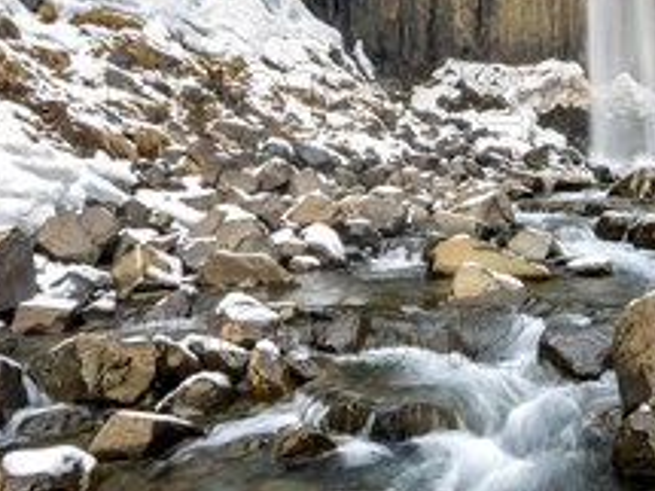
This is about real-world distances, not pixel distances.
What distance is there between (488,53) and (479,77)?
296 centimetres

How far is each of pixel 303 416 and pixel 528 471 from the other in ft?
5.06

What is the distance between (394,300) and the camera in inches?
316

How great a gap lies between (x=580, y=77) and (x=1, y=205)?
27.0 m

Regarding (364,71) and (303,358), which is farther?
(364,71)

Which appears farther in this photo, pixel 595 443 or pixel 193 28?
pixel 193 28

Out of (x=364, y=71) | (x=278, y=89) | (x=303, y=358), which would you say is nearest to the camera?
(x=303, y=358)

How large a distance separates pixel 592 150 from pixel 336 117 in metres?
14.8

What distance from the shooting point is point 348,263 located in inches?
378

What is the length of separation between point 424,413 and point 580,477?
112 centimetres

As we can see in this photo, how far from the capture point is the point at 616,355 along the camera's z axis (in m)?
5.17

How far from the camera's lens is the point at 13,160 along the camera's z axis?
27.6 feet

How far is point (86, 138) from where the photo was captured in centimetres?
1071

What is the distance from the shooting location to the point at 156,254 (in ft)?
25.9

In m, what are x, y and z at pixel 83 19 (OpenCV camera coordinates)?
(-4.36, -4.17, 14.51)

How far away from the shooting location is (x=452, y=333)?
22.4ft

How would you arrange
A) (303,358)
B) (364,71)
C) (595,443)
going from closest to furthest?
(595,443), (303,358), (364,71)

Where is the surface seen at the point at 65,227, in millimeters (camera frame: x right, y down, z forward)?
(-2490, -221, 7929)

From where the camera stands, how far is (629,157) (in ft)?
91.9

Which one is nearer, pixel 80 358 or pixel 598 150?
pixel 80 358

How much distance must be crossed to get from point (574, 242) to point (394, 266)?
117 inches

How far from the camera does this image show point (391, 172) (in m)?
14.6

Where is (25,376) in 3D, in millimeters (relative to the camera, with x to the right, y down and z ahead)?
(-2010, 856, 5683)
